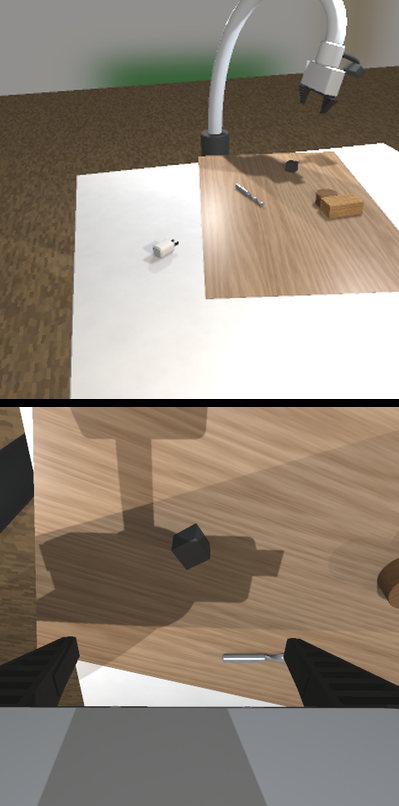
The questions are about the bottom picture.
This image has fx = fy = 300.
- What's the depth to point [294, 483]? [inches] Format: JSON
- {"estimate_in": 9.3}
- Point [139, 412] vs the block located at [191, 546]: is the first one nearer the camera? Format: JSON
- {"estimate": true}
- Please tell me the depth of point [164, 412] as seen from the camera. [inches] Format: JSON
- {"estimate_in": 8.0}
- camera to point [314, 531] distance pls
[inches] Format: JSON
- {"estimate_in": 10.5}
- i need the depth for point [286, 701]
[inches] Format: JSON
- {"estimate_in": 19.1}
